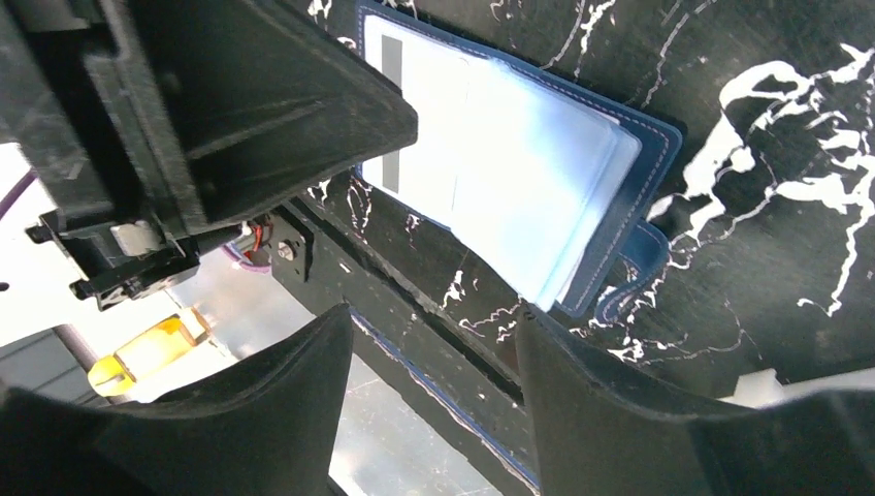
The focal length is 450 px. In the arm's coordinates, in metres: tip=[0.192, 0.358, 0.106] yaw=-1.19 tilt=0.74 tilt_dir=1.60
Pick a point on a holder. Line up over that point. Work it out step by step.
Holder: at (516, 196)
Going straight down, the gripper lands at: (545, 216)
Error right in the image ≈ -0.016 m
Error up in the image ≈ 0.003 m
Image right, in the arm's axes = (cos(yaw), sin(yaw)) = (cos(-1.19), sin(-1.19)) = (0.372, -0.928)
Image up, in the arm's axes = (-sin(yaw), cos(yaw)) = (0.928, 0.372)
Move = error right × image right + error up × image up = -0.016 × (0.372, -0.928) + 0.003 × (0.928, 0.372) = (-0.003, 0.016) m
New position = tip + move = (0.192, 0.358) + (-0.003, 0.016) = (0.189, 0.374) m
Length of the move = √((-0.003)² + 0.016²) = 0.016 m
Lined up already (within 0.02 m)? 0.016 < 0.02, so yes
